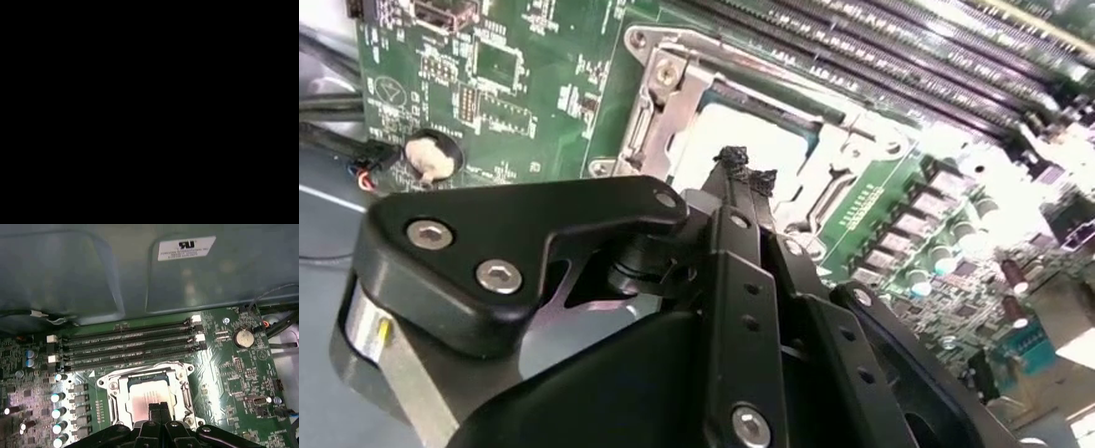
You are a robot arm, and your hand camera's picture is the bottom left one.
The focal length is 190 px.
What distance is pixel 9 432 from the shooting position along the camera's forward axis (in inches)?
6.96

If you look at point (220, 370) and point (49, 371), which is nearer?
point (49, 371)

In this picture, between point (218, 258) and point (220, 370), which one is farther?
point (220, 370)

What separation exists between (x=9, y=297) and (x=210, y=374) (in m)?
0.19

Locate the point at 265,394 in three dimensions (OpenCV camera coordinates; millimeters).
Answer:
(125, 62, 197)

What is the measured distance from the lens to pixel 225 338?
8.16 inches

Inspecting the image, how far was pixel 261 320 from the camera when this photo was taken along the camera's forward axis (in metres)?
0.20

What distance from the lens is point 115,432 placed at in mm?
101

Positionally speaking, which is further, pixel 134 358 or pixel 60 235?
pixel 134 358

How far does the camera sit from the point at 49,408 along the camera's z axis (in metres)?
0.18

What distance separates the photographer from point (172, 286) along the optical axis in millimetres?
146

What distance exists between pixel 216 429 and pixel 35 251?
0.14 metres

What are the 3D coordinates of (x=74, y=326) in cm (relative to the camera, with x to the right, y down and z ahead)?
(-8.0, -1.2, 20.1)

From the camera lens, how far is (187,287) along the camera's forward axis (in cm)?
15.3

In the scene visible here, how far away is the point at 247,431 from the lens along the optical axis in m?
0.19

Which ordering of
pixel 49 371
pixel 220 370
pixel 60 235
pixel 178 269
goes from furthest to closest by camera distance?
pixel 220 370
pixel 49 371
pixel 178 269
pixel 60 235

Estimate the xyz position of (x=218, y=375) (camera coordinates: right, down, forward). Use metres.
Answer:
(0.075, 0.040, 0.199)

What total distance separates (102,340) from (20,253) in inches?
4.68

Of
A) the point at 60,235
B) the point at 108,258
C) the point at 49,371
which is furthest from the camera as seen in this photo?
the point at 49,371

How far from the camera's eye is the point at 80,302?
0.15 metres

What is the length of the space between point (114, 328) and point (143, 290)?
6.9 centimetres

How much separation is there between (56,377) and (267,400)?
212mm

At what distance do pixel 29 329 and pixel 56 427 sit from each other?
10.0 centimetres
